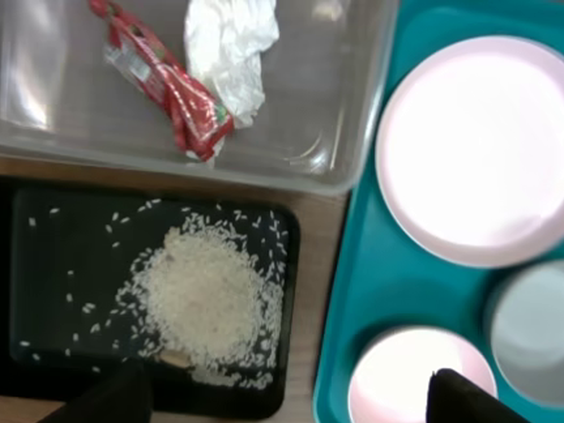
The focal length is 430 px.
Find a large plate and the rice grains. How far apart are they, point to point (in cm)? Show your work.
Large plate: at (494, 149), depth: about 36.1 cm
Rice grains: at (206, 294), depth: about 37.8 cm
Gap in the image plane: about 27.9 cm
Depth gap = 37.8 - 36.1 = 1.7 cm
Straight-line distance = sqrt(gap in the image plane^2 + depth gap^2) = sqrt(27.9^2 + 1.7^2) = 28.0 cm
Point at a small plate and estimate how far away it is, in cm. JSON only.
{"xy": [414, 405], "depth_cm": 38.7}
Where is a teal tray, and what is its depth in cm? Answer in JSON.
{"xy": [374, 294], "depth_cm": 38.1}
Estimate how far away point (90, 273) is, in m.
0.382
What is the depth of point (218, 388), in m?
0.392
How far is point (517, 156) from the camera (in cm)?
36.1
